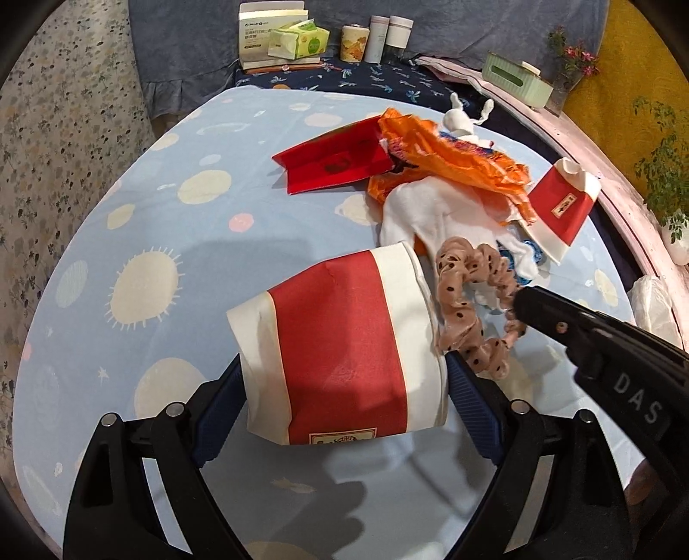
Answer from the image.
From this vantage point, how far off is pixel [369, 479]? 4.1 inches from the camera.
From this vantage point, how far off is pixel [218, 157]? 9.1 inches from the camera.
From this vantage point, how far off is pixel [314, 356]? 3.8 inches from the camera.
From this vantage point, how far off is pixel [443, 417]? 3.9 inches from the camera.
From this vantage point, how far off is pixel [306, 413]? 3.6 inches from the camera.
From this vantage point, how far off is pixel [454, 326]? 3.9 inches from the camera.
